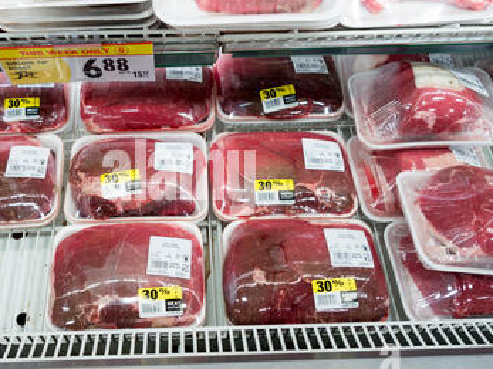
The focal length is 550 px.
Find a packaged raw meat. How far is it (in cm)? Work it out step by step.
Position in the image: (301, 273)
Endpoints: (223, 267), (384, 278)
Apparent size = √((384 − 223)² + (278 − 267)²) = 161 px
Physical size ≈ 21.5 cm
Depth = focal length × physical size / apparent size = 550 × 21.5 / 161 = 73.4 cm
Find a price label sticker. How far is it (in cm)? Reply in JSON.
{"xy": [78, 63], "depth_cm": 66.1}
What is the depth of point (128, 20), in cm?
64.1
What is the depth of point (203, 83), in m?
0.937
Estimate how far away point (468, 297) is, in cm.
71.7
